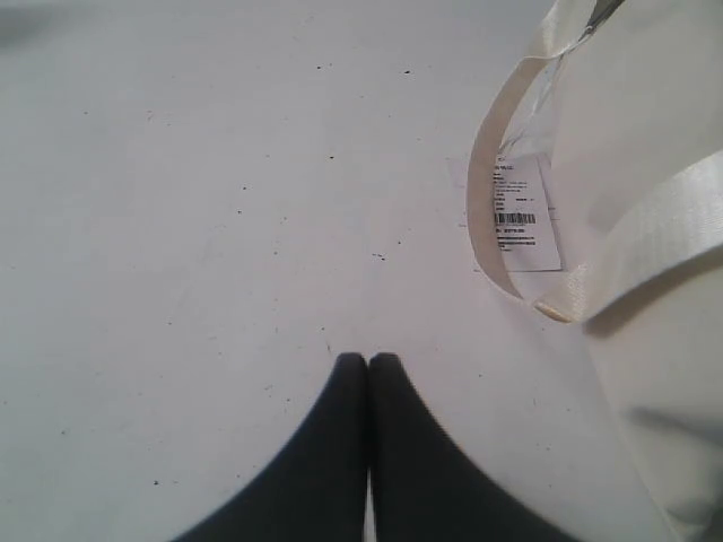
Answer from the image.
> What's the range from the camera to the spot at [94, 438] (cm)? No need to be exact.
24
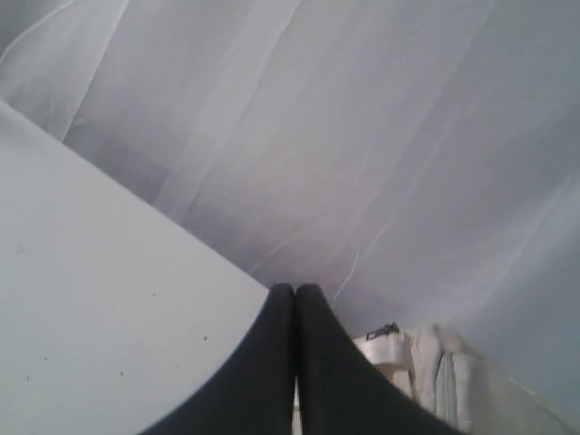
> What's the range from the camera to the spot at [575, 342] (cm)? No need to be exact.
75
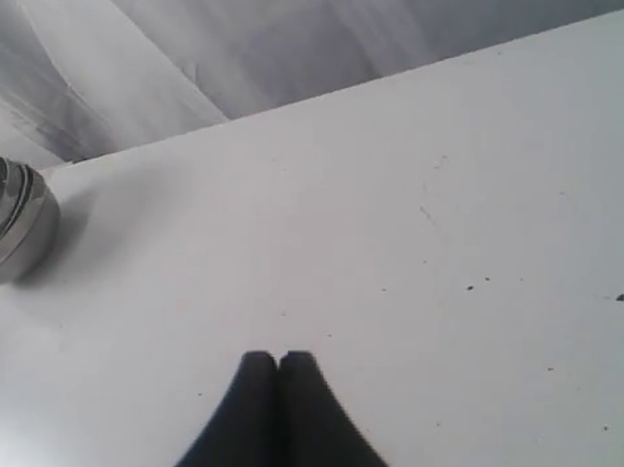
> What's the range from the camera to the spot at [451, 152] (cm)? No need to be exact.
48
